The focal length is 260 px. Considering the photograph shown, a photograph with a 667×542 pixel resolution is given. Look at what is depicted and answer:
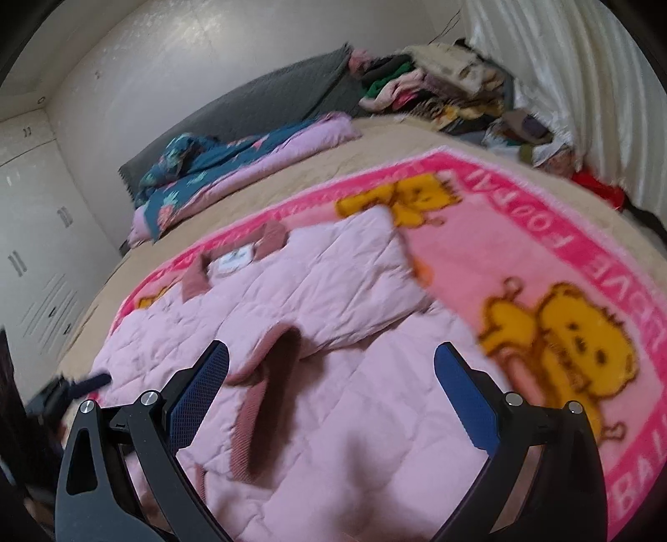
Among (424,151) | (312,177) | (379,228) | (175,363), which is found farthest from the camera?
(312,177)

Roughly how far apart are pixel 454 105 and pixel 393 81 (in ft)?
1.310

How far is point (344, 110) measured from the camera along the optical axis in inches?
64.02

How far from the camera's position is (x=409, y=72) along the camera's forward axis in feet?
3.833

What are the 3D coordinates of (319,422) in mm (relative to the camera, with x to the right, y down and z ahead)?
(-10, 119, 179)

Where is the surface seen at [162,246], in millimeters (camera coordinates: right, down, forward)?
(-803, -127, 1013)

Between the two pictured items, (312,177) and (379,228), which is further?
(312,177)

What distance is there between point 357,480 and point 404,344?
119mm

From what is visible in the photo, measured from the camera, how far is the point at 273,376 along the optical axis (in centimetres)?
19.7

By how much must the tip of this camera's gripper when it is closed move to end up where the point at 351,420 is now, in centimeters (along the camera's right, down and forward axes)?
(1.4, 7.6, 4.3)

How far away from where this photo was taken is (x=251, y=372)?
187 mm

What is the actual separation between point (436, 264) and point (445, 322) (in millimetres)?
109

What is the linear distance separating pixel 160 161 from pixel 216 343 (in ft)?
5.521

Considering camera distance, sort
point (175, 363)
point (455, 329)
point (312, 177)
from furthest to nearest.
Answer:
point (312, 177) > point (175, 363) > point (455, 329)

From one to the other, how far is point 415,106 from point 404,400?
157.7cm

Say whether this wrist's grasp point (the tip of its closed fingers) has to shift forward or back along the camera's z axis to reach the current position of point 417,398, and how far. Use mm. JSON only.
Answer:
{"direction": "forward", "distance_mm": 37}

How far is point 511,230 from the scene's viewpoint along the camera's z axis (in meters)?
0.290

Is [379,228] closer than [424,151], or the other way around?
[379,228]

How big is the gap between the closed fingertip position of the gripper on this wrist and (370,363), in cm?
9.5

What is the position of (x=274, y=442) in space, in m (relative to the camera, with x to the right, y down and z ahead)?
(-0.047, 0.140, 0.174)

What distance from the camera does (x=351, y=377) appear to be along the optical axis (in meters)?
0.205

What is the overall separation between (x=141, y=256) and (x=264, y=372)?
1319mm

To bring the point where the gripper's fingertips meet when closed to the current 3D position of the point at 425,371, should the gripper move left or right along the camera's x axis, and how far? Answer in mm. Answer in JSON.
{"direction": "right", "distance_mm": 72}

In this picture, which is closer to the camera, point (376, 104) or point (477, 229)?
point (477, 229)

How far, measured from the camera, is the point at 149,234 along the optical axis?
1.223 meters

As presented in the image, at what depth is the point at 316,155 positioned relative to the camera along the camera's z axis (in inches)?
41.81

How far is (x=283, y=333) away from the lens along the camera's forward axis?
0.671 feet
